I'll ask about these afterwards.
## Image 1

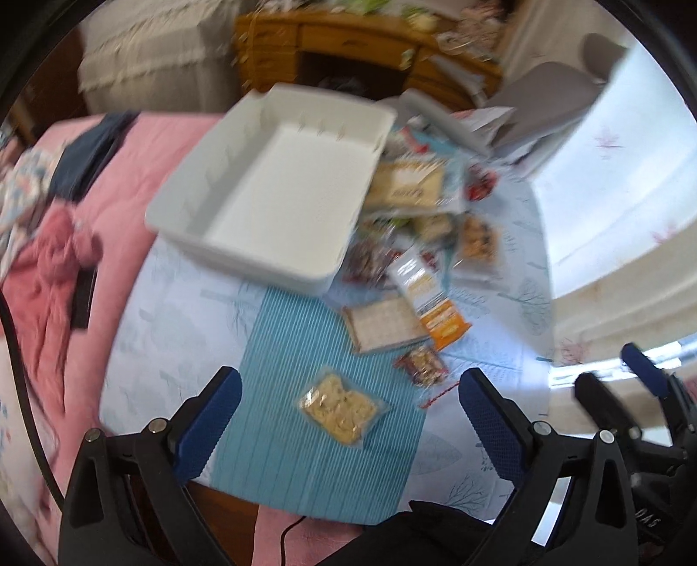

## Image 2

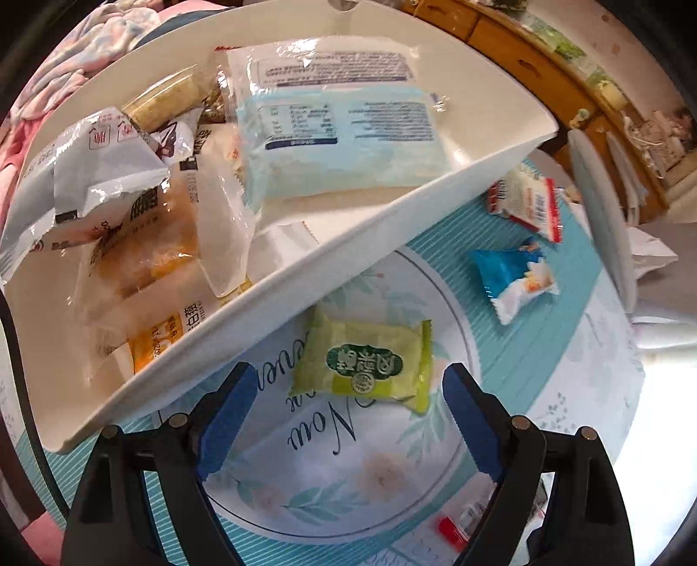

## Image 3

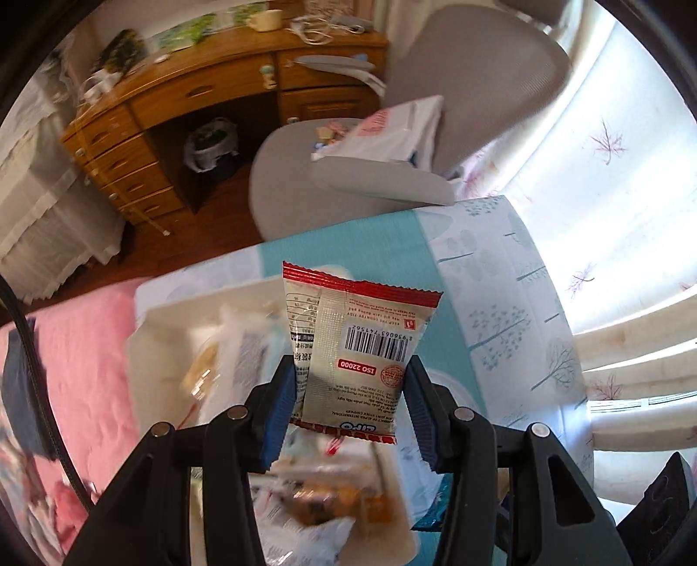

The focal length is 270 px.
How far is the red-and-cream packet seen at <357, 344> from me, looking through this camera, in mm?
Around 108 mm.
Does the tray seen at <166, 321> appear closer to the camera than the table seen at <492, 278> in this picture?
Yes
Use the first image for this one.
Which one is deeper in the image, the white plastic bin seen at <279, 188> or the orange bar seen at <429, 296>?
I'd go with the white plastic bin.
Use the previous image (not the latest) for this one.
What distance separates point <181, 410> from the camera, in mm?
Close to 109 mm.
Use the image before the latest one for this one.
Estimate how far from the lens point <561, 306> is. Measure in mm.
Close to 159 mm.
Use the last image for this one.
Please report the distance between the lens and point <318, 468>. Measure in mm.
Point <318, 468> sits about 232 mm away.
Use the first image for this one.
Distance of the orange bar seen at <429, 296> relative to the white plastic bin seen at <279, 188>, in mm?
276 mm or so.
